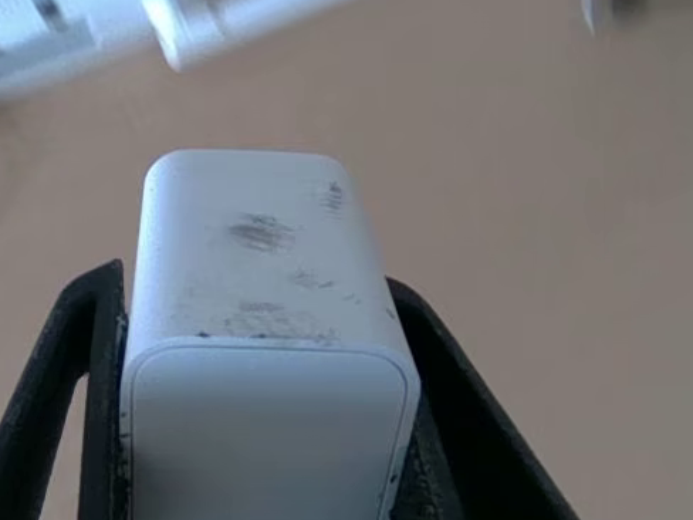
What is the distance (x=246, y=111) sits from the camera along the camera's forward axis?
0.43 meters

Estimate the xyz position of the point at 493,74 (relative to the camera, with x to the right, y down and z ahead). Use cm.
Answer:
(6.7, -8.8, 47.8)

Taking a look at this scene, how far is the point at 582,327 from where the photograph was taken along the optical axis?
0.44 m

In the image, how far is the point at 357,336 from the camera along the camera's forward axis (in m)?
0.10

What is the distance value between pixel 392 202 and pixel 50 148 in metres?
0.16

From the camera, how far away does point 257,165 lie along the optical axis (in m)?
0.13

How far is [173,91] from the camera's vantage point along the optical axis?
1.392 feet

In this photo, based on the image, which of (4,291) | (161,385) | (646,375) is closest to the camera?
(161,385)

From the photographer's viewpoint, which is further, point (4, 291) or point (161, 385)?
point (4, 291)

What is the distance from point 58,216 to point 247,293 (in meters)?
0.31

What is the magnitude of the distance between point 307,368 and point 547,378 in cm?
34.4

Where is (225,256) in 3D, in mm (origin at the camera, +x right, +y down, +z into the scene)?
(-14, 0, 105)

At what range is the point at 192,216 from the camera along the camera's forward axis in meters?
0.11

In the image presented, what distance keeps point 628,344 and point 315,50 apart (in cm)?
19.6

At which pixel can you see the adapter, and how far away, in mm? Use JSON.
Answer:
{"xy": [263, 438], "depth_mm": 95}

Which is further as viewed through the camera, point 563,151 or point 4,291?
point 563,151

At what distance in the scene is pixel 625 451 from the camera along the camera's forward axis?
41.9 cm

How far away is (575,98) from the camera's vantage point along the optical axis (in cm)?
48.6
